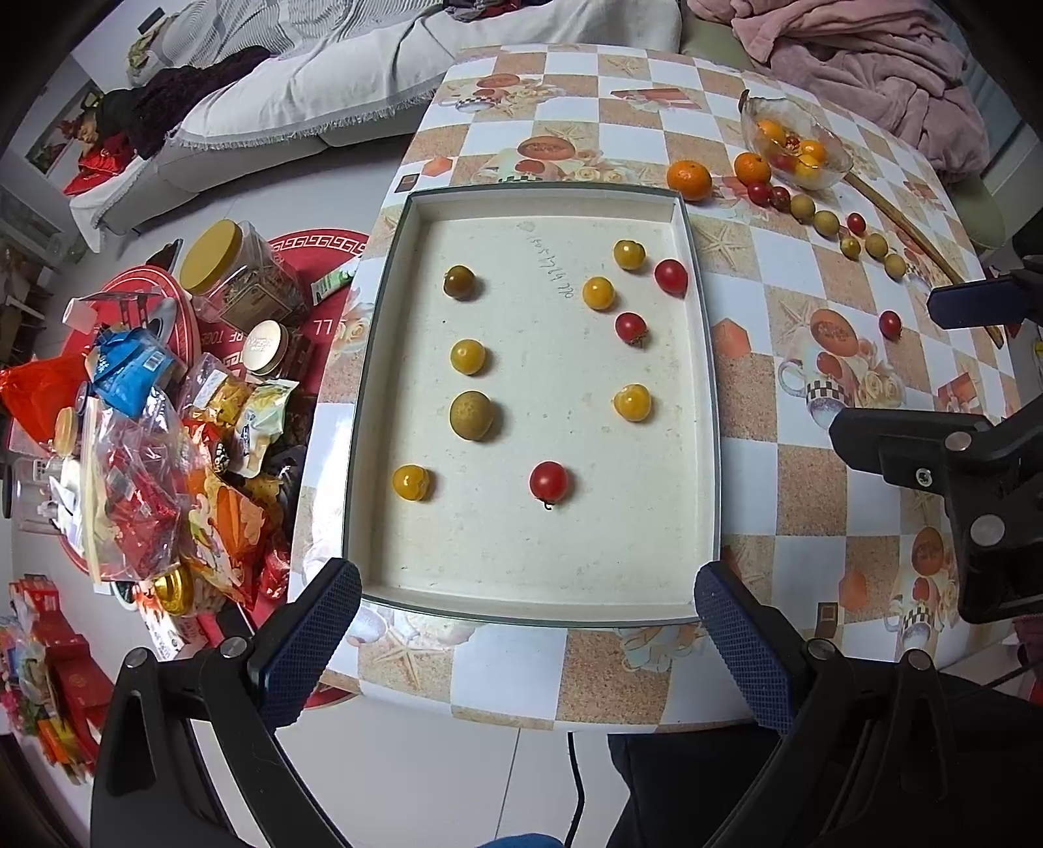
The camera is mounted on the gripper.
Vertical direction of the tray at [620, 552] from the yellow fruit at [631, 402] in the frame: down
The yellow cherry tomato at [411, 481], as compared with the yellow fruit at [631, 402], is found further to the left in the image.
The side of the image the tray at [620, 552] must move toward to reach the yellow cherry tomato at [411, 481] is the left.
